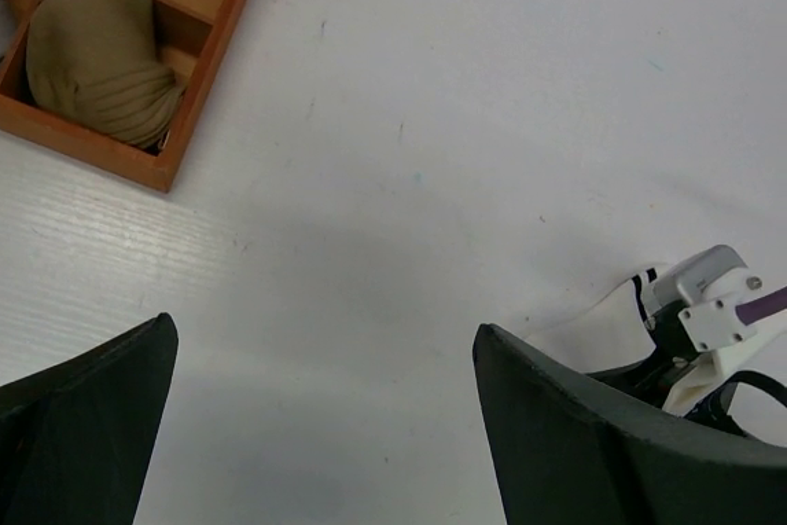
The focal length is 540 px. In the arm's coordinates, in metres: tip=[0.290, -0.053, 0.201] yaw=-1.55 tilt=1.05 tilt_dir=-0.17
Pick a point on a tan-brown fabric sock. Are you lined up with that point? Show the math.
Tan-brown fabric sock: pixel (95, 73)
Spot straight below the gripper: (237, 337)
Gap right in the image ≈ -0.082 m
Gap up in the image ≈ 0.129 m
Image right, in the arm's axes = (cos(yaw), sin(yaw)) = (cos(-1.55), sin(-1.55)) = (0.021, -1.000)
Image up, in the arm's axes = (-sin(yaw), cos(yaw)) = (1.000, 0.021)
Move = gap right × image right + gap up × image up = -0.082 × (0.021, -1.000) + 0.129 × (1.000, 0.021) = (0.127, 0.085) m
Target = tip + move = (0.290, -0.053) + (0.127, 0.085) = (0.417, 0.032) m
Length of the move = √(0.127² + 0.085²) = 0.153 m
Lined up (within 0.02 m)? 0.153 ≥ 0.02, so no
